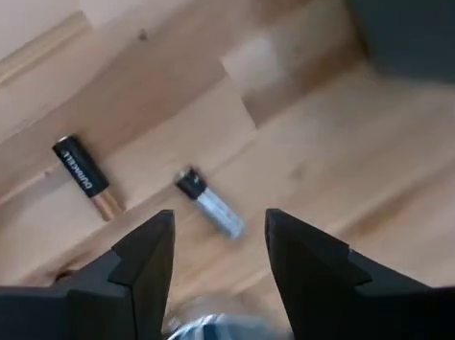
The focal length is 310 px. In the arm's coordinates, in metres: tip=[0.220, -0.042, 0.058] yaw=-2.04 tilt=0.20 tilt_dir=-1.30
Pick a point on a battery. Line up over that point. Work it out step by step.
Battery: pixel (69, 148)
Where the gripper would land: (195, 177)
Offset right in the picture ≈ -0.068 m
Offset up in the picture ≈ 0.018 m
Picture right, in the arm's axes = (cos(yaw), sin(yaw)) = (cos(-2.04), sin(-2.04)) = (-0.452, -0.892)
Picture up, in the arm's axes = (-sin(yaw), cos(yaw)) = (0.892, -0.452)
Move = offset right × picture right + offset up × picture up = -0.068 × (-0.452, -0.892) + 0.018 × (0.892, -0.452) = (0.047, 0.053) m
Goal = tip + move = (0.220, -0.042) + (0.047, 0.053) = (0.267, 0.011) m
Distance to move = √(0.047² + 0.053²) = 0.071 m
Lined up before moving (within 0.02 m)? 0.071 ≥ 0.02, so no
